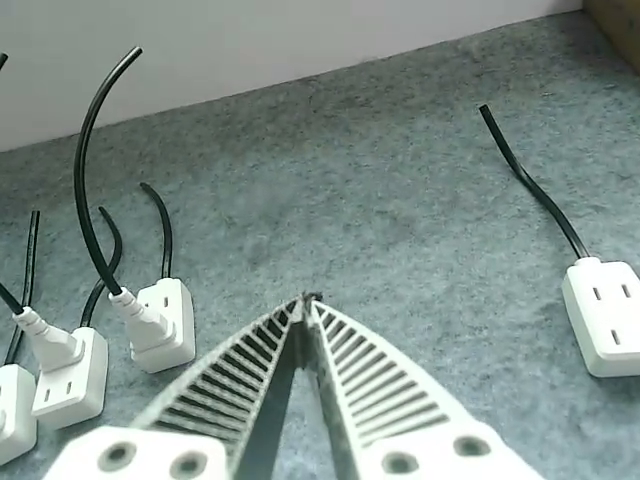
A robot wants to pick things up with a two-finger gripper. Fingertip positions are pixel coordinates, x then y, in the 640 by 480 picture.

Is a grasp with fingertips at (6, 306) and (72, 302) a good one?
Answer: No

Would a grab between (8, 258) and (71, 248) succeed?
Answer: Yes

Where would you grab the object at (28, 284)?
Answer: [[20, 266], [54, 255]]

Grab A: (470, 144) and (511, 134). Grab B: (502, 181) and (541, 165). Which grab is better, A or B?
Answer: A

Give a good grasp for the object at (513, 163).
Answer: [[481, 156], [520, 141]]

